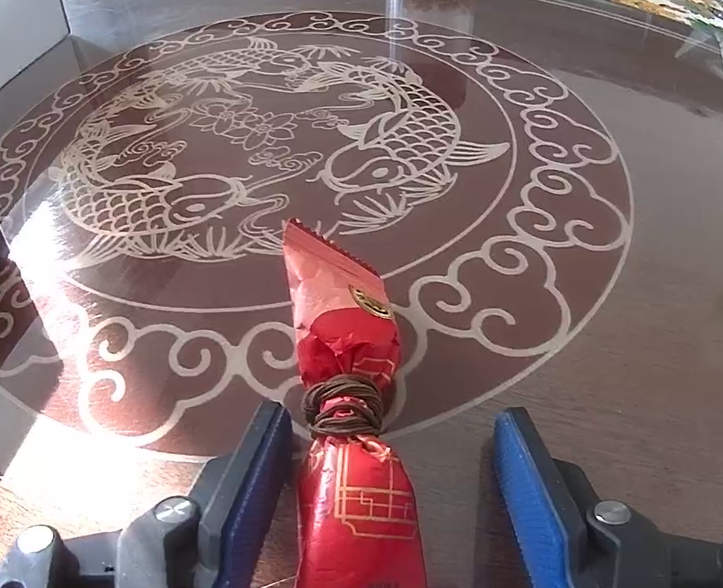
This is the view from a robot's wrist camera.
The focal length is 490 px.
If I'm looking through this camera, how far away is pixel <119, 555>?
Options: 10.5 centimeters | 6.4 centimeters | 3.9 centimeters
6.4 centimeters
what depth is pixel <355, 418> at
Options: 22.3 centimeters | 10.5 centimeters
10.5 centimeters
Tell me whether pixel <107, 353> is closer to the camera than pixel <47, 116>.
Options: No | Yes
Yes
how far apart pixel <119, 555> and pixel <355, 418>
Options: 11.9 centimeters | 5.8 centimeters | 24.5 centimeters
5.8 centimeters
What's the z-distance of pixel <76, 110> from the camera?
Options: 70.9 centimeters | 25.4 centimeters | 42.5 centimeters
25.4 centimeters
How far from pixel <107, 353> is pixel <277, 311>?
Options: 5.9 centimeters | 20.3 centimeters | 13.5 centimeters | 9.0 centimeters
5.9 centimeters
